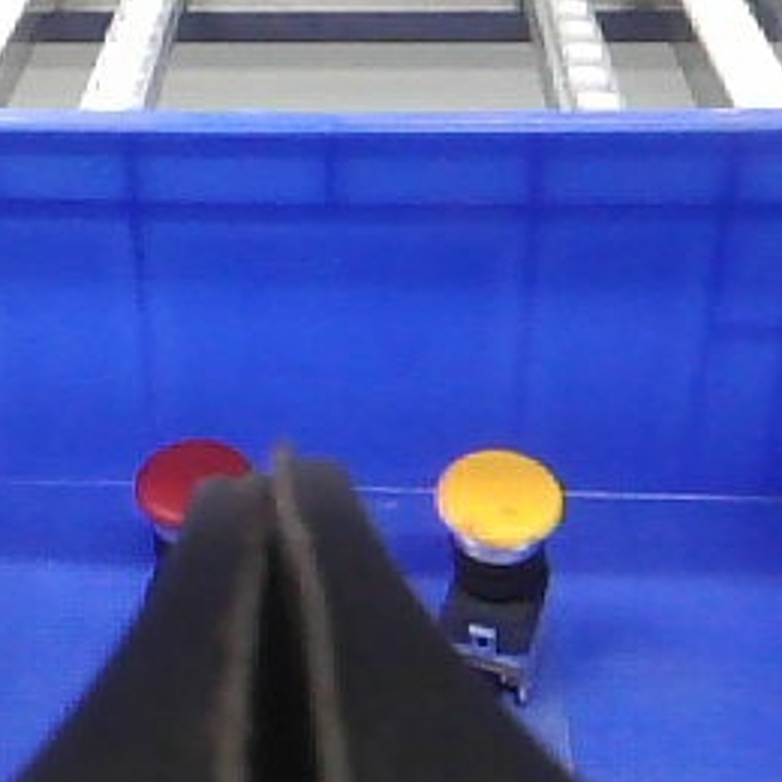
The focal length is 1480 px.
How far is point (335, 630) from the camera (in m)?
0.088
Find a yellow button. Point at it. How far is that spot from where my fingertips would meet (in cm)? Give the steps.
Where the fingertips would meet: at (281, 582), depth ≈ 11.7 cm
Yellow button: at (503, 503), depth ≈ 45.9 cm
Ahead = object depth - fingertip depth = 45.9 - 11.7 = 34.2 cm
Right of the fingertips ≈ 7.8 cm
Down from the fingertips ≈ 7.0 cm
Distance = √(ahead² + right² + down²) = √(34.2² + 7.8² + 7.0²) = 35.8 cm
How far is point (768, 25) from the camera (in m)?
1.114
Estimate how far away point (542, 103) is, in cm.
102.7
